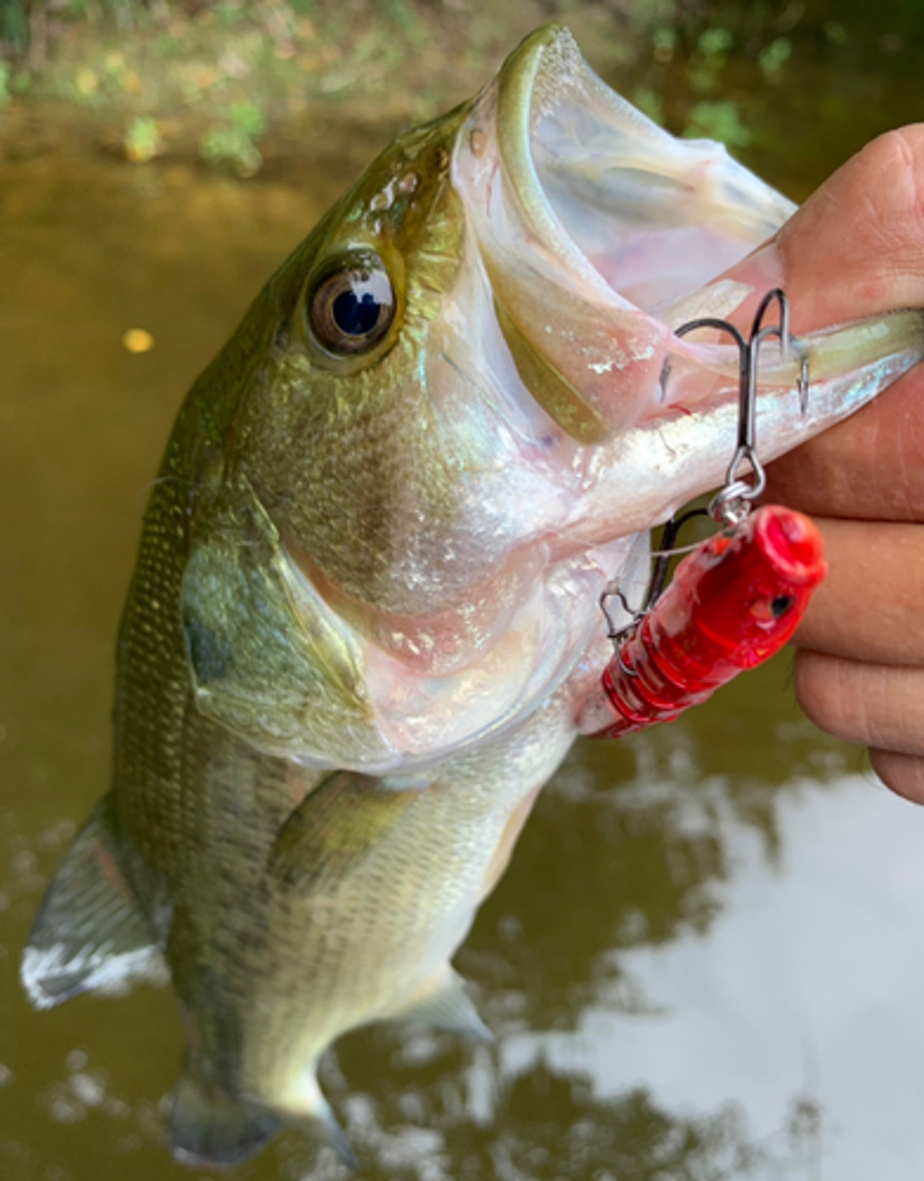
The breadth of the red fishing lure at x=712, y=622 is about 17 mm.
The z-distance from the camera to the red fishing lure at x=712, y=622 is 159 mm.
